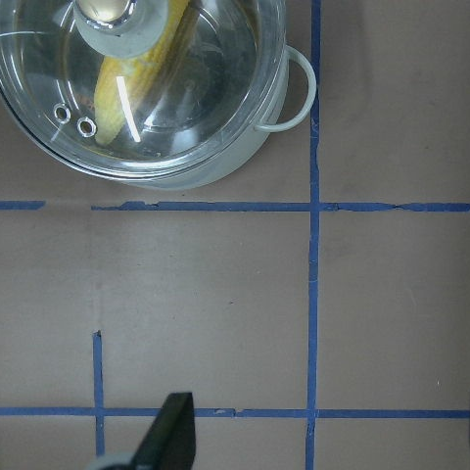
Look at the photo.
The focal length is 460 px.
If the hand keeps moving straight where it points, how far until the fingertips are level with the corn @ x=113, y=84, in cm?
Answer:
27.0 cm.
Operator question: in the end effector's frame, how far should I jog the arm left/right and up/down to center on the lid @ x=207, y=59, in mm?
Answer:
Left: 102 mm, up: 201 mm.
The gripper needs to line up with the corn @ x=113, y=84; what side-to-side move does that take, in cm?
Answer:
Left: 17.8 cm.
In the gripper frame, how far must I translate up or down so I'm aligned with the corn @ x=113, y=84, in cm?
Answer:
Up: 16.5 cm.
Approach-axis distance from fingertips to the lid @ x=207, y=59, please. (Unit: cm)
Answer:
32.2 cm.
